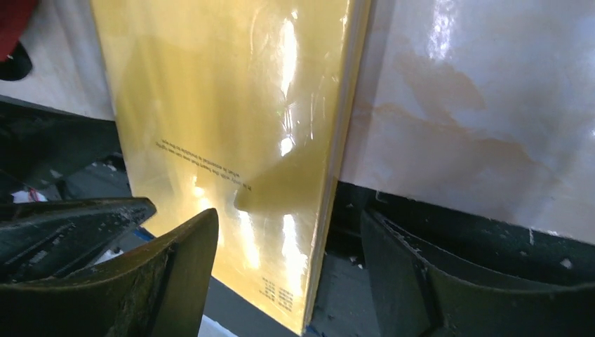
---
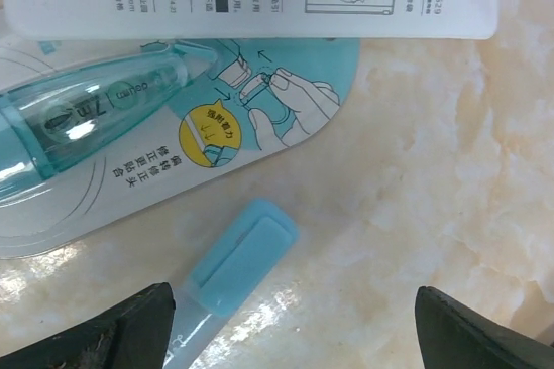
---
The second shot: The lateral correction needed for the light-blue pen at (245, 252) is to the left.
